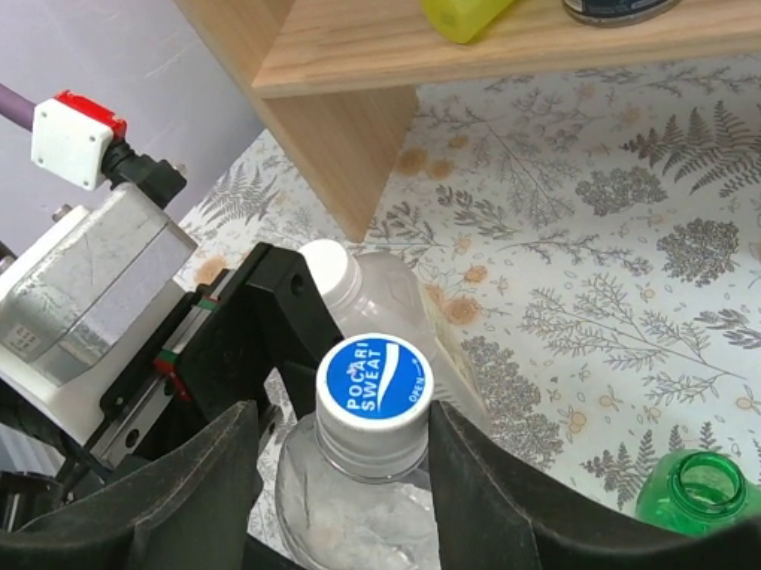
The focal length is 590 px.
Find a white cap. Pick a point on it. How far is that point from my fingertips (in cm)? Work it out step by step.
Where the fingertips would meet: at (341, 416), depth ~ 14.9 cm
White cap: at (373, 378), depth ~ 14.6 cm
Ahead = object depth - fingertip depth = 14.6 - 14.9 = -0.3 cm
Right of the fingertips ~ 0.8 cm
Down from the fingertips ~ -1.0 cm
Straight-line distance = sqrt(ahead**2 + right**2 + down**2) = sqrt((-0.3)**2 + 0.8**2 + (-1.0)**2) = 1.3 cm
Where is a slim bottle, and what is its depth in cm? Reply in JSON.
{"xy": [354, 497], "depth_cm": 17.2}
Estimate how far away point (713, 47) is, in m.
0.295
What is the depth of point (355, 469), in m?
0.156
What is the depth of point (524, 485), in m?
0.091
